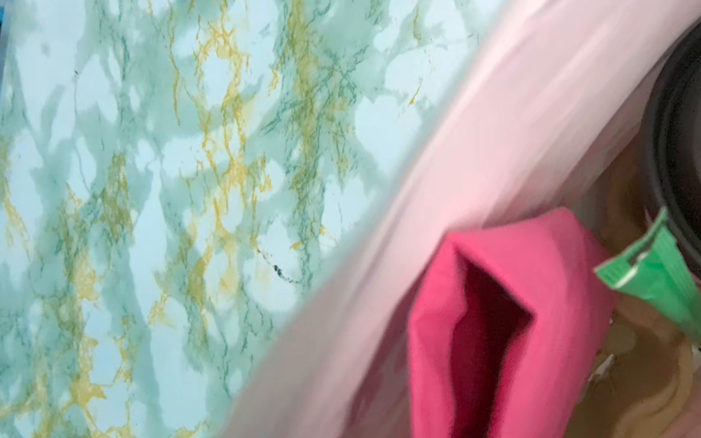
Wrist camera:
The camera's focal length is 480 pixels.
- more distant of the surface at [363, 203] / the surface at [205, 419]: surface at [205, 419]
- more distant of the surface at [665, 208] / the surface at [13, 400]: surface at [13, 400]
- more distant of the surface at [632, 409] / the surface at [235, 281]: surface at [235, 281]
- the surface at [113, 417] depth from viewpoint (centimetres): 42.1
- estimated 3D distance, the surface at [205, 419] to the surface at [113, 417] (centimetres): 8.2
